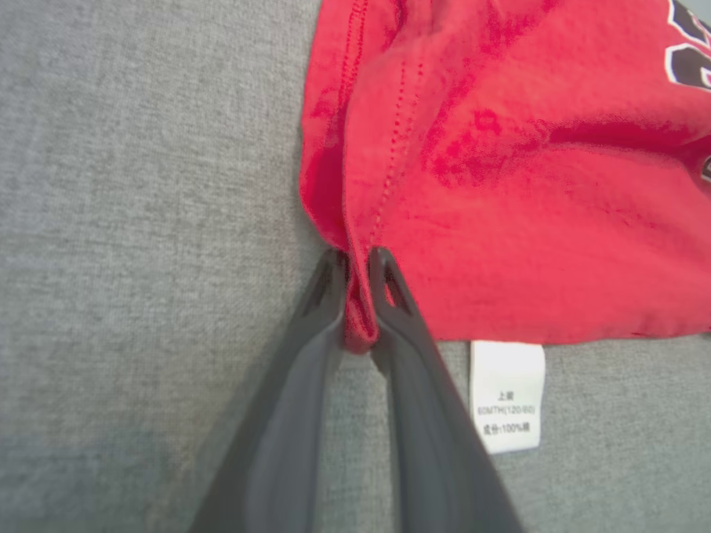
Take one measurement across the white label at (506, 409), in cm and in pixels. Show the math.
Real size ≈ 3.2 cm
Opposite edges: (505, 452), (508, 342)
Size in pixels = √((508 − 505)² + (452 − 342)²) = 110 px
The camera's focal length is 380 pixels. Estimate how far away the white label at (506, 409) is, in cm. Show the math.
Depth = focal length × real size ÷ size in pixels = 380 × 3.2 ÷ 110 = 11.1 cm
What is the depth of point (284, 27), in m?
0.124
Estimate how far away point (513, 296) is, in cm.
12.5
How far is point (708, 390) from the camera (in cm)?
16.6
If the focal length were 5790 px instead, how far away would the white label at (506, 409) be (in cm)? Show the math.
Depth = focal length × real size ÷ size in pixels = 5790 × 3.2 ÷ 110 = 168.4 cm
